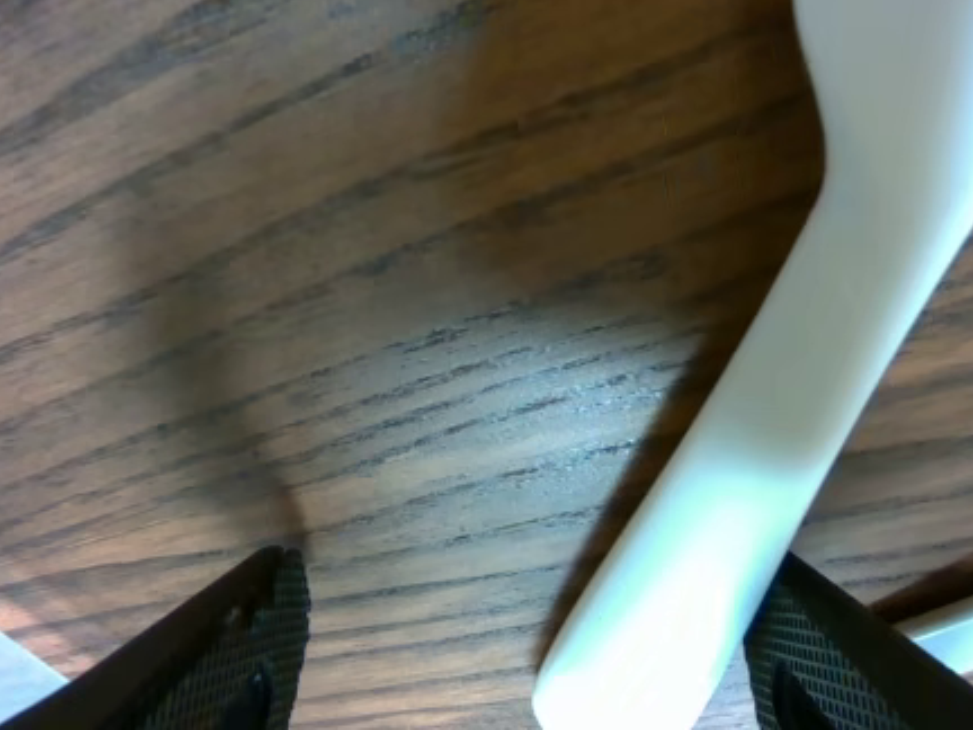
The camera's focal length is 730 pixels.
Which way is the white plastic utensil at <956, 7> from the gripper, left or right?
right
